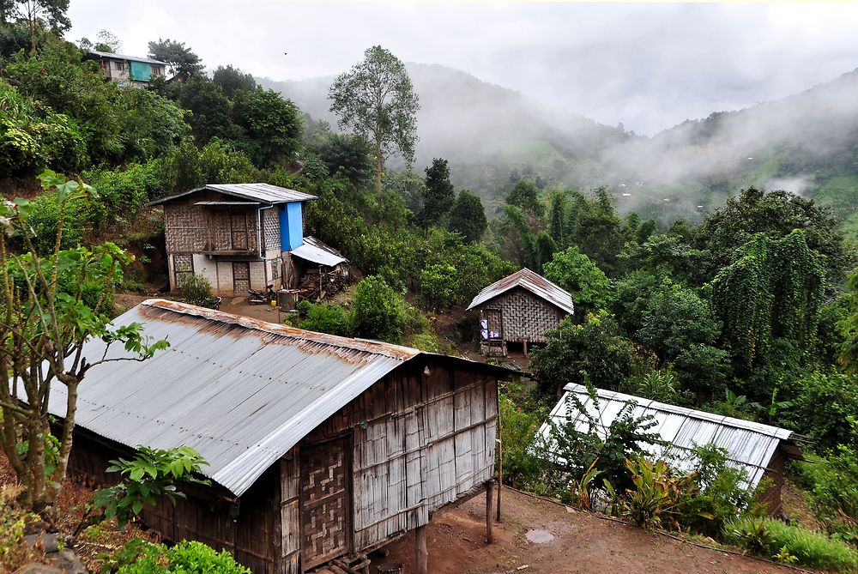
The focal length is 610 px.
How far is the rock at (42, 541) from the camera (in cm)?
500.8
